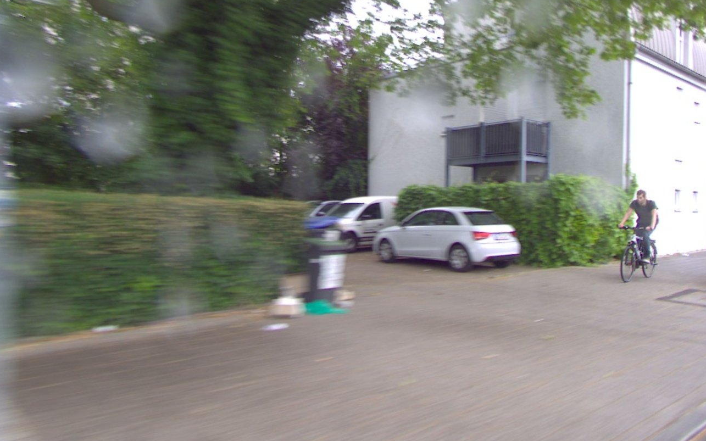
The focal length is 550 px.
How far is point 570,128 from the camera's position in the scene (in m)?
15.9

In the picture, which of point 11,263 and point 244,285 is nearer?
point 11,263

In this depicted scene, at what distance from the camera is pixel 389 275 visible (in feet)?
36.6

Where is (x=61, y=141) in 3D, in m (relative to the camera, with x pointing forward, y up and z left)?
(17.37, 2.41, 9.25)

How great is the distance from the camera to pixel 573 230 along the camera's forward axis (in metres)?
12.8

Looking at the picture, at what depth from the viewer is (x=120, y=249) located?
6.14 metres

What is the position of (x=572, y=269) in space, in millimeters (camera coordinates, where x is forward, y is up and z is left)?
(11812, -1029, -4760)

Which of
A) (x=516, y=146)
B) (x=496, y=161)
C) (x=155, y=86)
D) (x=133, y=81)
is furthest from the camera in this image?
(x=496, y=161)

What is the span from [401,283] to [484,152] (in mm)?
7920

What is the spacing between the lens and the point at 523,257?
13486 mm

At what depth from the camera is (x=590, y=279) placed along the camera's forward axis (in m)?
10.5

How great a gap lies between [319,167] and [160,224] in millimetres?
17376

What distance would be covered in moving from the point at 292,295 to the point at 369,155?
15.3m

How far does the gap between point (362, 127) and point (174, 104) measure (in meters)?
16.2

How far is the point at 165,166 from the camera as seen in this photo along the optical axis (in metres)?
7.78

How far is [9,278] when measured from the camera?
537cm

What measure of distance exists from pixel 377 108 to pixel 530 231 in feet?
34.5

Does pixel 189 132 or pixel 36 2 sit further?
pixel 189 132

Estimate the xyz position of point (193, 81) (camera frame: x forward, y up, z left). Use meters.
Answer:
(7.40, 1.82, 2.17)

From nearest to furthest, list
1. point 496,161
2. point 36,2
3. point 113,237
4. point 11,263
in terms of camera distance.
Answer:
point 36,2 < point 11,263 < point 113,237 < point 496,161

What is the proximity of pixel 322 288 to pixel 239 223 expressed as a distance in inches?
53.4

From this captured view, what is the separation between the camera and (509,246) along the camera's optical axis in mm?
12139

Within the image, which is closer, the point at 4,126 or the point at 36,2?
the point at 36,2
